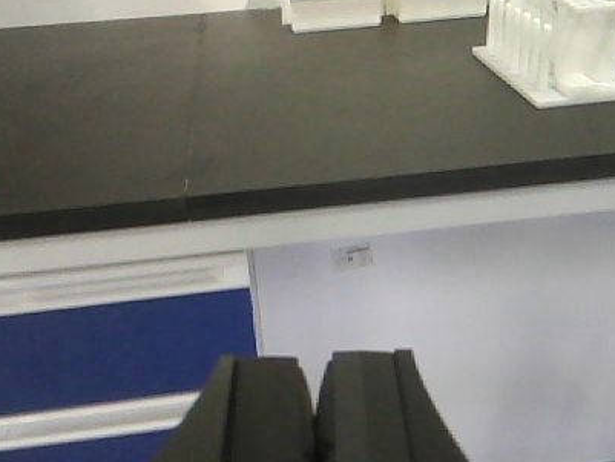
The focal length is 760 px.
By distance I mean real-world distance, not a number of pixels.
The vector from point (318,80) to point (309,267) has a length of 30.6 cm.
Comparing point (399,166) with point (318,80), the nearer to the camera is point (399,166).
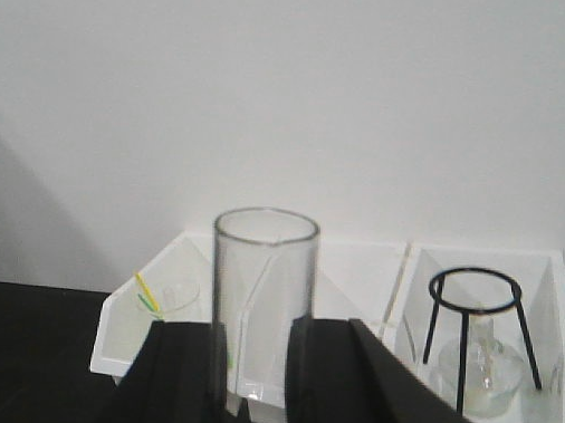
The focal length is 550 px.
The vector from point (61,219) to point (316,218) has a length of 42.1 cm.
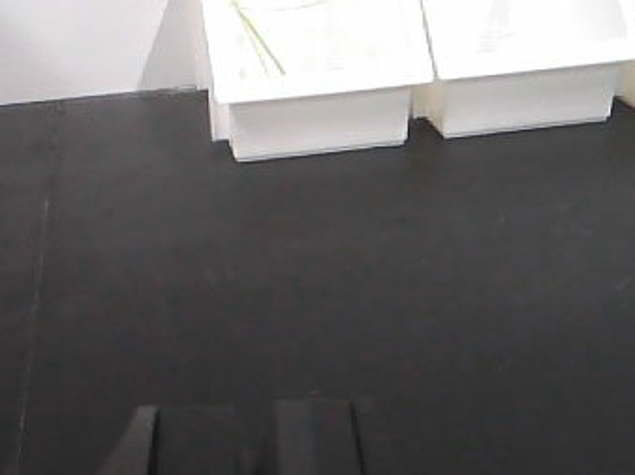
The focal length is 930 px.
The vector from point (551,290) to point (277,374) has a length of 15.9 cm.
